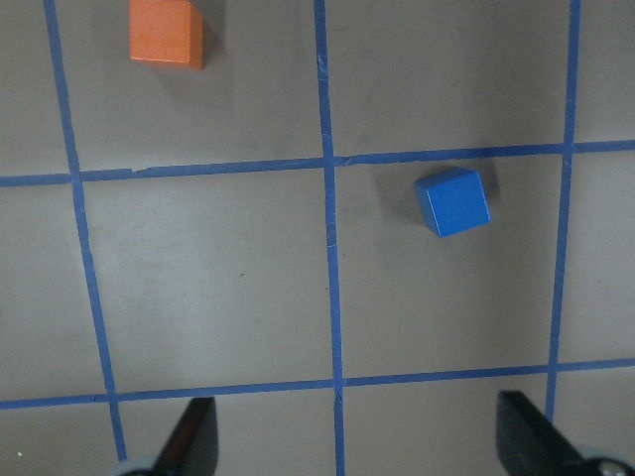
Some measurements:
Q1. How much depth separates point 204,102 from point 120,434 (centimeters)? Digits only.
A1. 7.5

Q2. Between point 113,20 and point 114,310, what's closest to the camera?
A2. point 113,20

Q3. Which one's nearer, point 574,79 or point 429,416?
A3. point 574,79

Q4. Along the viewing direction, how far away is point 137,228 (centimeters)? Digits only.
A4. 46.1

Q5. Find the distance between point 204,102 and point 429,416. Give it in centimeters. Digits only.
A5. 41.4

